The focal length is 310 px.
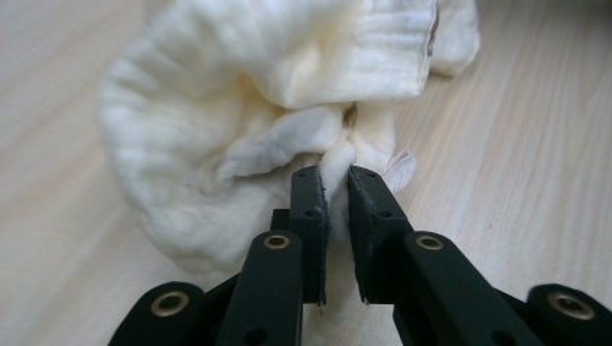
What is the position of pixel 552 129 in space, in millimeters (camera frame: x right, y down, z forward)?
(123, -22, 155)

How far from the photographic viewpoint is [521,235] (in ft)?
0.424

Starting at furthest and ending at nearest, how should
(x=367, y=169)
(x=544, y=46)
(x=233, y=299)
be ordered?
(x=544, y=46)
(x=367, y=169)
(x=233, y=299)

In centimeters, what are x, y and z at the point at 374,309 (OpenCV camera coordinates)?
(2.5, 4.9, 11.3)

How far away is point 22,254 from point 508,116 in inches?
8.65

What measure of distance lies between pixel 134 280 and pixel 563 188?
0.184 meters

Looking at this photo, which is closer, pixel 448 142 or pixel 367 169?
pixel 367 169

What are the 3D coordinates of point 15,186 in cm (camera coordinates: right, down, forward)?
(-11.8, 0.5, 12.6)

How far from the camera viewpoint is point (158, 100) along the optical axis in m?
0.087

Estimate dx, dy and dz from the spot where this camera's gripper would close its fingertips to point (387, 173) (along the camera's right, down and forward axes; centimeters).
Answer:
(2.0, -0.7, 0.2)

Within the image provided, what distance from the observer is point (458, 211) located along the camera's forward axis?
0.435ft

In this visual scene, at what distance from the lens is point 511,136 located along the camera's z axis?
152 mm

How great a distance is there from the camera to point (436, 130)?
0.151m

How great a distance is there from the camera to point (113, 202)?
125 millimetres

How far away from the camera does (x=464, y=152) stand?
0.146 m

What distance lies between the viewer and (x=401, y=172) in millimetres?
131

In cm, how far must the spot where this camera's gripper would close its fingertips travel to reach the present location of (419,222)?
4.2

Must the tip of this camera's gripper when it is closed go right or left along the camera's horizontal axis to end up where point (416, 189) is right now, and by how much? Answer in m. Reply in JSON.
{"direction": "right", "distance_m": 0.038}

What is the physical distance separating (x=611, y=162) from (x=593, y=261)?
0.181 feet

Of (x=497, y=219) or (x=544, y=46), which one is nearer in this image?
(x=497, y=219)

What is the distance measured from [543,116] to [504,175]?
47 millimetres

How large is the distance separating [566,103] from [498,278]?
0.358 feet

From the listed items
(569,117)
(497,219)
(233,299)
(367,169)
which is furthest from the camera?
(569,117)

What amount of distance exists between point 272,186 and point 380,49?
5.3 cm

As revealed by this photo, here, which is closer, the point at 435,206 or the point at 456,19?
the point at 435,206

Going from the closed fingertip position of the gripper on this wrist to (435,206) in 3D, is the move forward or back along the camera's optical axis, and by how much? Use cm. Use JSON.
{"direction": "forward", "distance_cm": 1.9}

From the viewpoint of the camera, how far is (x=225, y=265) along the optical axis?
0.297ft
